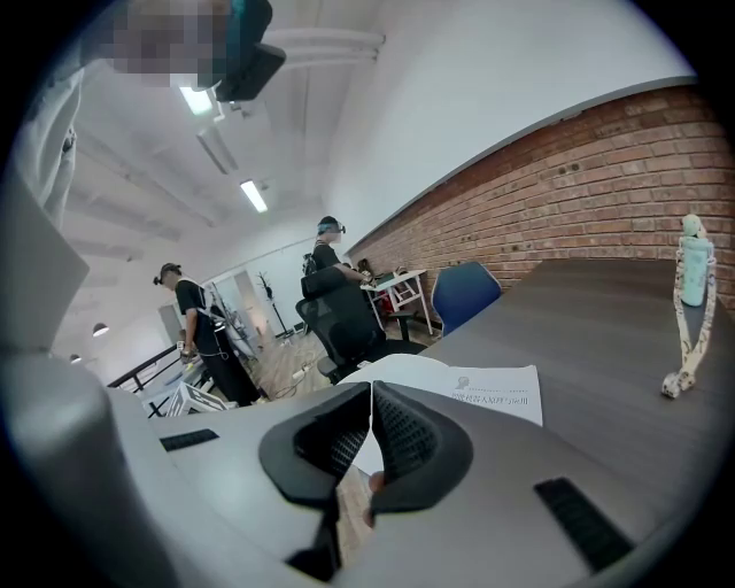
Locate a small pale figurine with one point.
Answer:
[689, 304]

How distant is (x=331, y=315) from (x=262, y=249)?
3963mm

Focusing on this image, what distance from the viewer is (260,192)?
2.800m

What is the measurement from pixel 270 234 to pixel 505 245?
16.096 feet

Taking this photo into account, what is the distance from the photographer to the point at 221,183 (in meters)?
2.191

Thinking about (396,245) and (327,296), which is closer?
(327,296)

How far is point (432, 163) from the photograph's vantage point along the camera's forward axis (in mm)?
1115

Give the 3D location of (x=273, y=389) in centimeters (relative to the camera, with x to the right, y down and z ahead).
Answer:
(-134.2, 136.4, 210.3)

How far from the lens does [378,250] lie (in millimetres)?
3048

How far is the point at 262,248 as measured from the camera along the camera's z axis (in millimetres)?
4079

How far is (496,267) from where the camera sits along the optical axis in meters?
1.150

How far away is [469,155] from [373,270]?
2.852 m

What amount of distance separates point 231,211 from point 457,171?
462.0 centimetres

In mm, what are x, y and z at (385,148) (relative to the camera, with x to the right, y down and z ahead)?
(175, -1501, 1475)

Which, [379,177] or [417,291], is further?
[417,291]

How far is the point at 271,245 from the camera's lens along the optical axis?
4.167 m

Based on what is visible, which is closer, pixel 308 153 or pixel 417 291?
pixel 417 291

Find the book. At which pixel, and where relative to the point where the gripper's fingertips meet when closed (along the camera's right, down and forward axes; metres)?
(489, 391), offset (0.231, 0.126, 0.150)

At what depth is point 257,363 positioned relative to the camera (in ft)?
10.275
